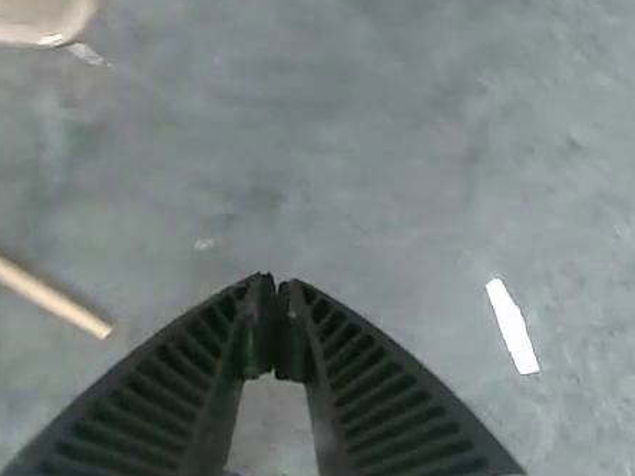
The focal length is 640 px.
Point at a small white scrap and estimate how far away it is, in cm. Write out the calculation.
Location: (511, 326)
Opposite edges: (496, 279), (529, 375)
Size in pixels = sqrt((529 - 496)**2 + (375 - 279)**2) = 102 px
Actual size ~ 4.4 cm
Depth = focal length * actual size / size in pixels = 640 * 4.4 / 102 = 27.6 cm
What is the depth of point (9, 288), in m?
0.256
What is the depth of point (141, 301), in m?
0.260
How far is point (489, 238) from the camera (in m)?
0.271
